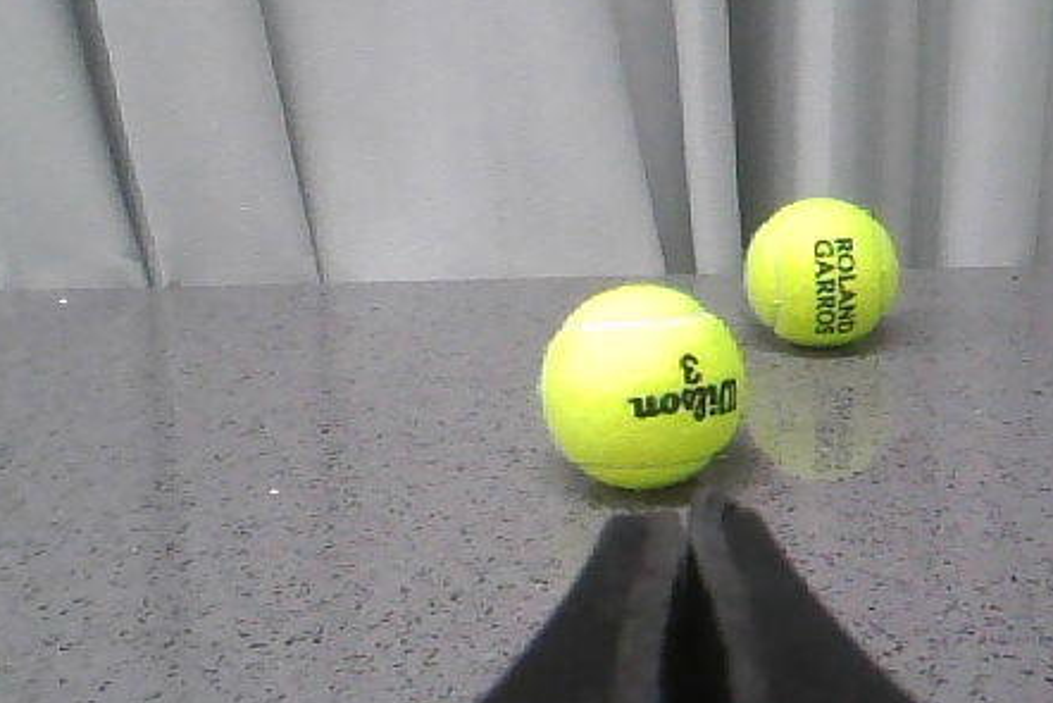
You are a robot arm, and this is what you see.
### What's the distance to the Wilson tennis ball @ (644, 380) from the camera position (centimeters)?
36.3 centimeters

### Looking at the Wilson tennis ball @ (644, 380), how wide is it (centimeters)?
6.6 centimeters

